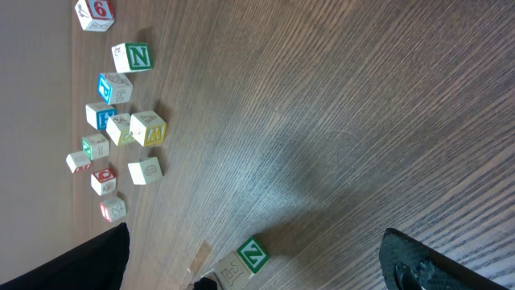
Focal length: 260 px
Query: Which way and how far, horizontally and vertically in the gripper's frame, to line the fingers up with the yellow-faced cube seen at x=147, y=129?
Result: Left 12.7 cm, then down 3.9 cm.
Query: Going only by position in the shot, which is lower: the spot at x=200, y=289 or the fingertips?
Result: The spot at x=200, y=289.
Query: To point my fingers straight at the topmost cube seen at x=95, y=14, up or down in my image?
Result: Up.
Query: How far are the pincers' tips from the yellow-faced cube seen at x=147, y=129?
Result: 25.1 cm.
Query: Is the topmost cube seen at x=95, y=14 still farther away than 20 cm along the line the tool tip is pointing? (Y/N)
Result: Y.
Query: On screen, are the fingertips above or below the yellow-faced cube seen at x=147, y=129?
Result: Below.
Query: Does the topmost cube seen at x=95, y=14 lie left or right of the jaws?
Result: Left.
